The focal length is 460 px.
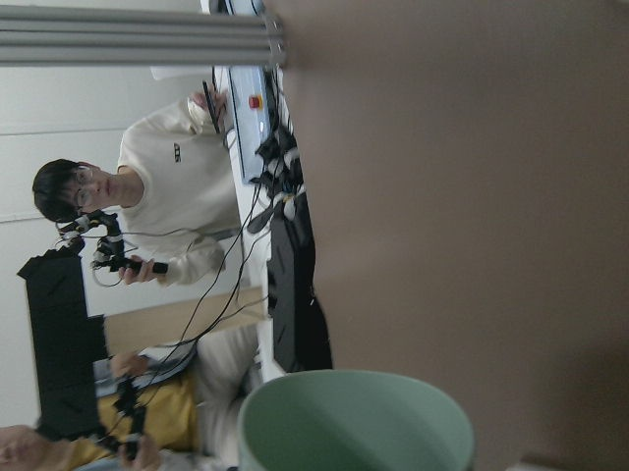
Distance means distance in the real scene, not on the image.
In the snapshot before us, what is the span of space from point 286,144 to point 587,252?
2.139ft

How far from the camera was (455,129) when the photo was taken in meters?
0.388

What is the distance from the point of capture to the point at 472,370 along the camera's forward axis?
41.2 centimetres

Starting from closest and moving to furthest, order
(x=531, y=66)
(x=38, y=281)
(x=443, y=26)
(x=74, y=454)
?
(x=531, y=66)
(x=443, y=26)
(x=38, y=281)
(x=74, y=454)

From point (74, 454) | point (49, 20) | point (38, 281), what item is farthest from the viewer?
point (74, 454)

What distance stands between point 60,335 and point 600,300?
1076 millimetres

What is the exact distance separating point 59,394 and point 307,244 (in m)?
0.732

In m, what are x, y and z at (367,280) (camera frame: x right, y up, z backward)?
(0.063, -0.051, -0.551)

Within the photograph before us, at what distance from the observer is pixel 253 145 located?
110.5cm

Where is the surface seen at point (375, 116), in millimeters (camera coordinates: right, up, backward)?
(65, 130, -485)

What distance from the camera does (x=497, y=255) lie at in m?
0.368

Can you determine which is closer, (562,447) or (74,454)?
(562,447)

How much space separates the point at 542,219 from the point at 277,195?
65.7 centimetres

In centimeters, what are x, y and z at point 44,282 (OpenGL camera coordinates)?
(-61.2, -10.0, -103.3)

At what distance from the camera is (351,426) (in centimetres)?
18.5

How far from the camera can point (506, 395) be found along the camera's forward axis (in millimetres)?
379

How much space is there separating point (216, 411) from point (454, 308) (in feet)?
4.324

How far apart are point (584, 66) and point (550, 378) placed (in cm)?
21.9

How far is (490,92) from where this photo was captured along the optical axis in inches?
13.74

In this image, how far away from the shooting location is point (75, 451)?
4.657ft

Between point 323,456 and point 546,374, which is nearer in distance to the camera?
point 323,456

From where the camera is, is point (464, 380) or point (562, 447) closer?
point (562, 447)

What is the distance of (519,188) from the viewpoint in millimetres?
340
